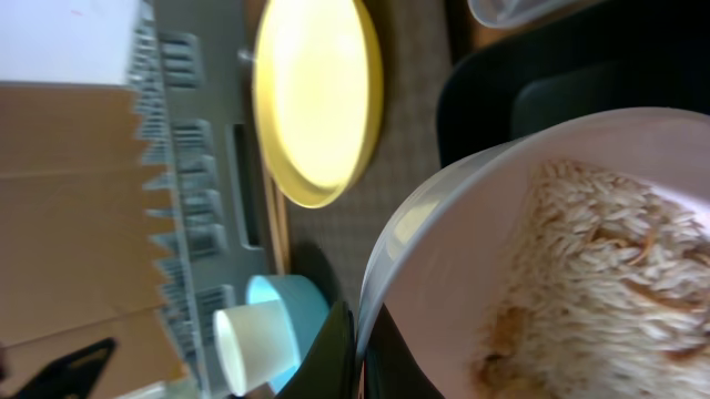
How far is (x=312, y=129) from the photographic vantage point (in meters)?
0.31

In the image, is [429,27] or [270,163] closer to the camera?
[429,27]

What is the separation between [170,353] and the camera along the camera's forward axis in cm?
96.9

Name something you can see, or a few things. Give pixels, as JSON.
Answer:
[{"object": "bowl", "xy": [466, 255]}]

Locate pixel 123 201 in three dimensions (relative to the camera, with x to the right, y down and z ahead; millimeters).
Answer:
(-592, 9, 929)

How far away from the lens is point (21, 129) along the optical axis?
0.84 meters

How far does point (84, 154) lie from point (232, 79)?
715mm

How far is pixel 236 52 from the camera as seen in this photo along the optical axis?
41.9 centimetres

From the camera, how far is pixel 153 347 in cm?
94.9

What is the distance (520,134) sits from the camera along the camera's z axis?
164mm

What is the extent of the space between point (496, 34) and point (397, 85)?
2.76 inches

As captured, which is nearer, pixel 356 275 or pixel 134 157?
pixel 356 275

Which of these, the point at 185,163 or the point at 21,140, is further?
the point at 21,140

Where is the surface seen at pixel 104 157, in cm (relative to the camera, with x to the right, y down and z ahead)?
(-63.2, -10.2, 91.4)

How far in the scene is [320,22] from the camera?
0.898ft

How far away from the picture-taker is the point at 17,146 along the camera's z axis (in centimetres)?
83.0

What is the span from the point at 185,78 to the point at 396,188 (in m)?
0.29

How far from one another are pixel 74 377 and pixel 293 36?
43.2 cm
